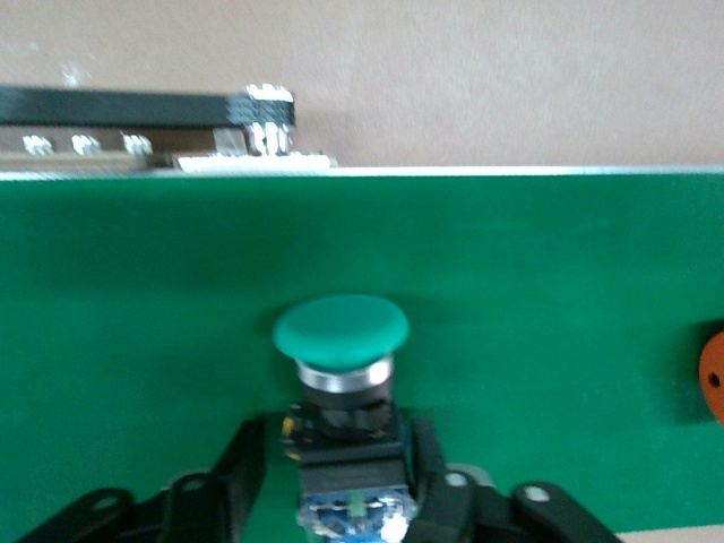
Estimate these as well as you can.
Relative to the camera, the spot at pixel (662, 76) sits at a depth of 20.5 cm.
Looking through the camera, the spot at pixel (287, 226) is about 13.6 cm away.
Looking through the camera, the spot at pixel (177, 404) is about 14.9 cm away.
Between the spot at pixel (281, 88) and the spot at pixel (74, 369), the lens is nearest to the spot at pixel (74, 369).
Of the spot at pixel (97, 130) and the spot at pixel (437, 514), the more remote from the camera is the spot at pixel (97, 130).
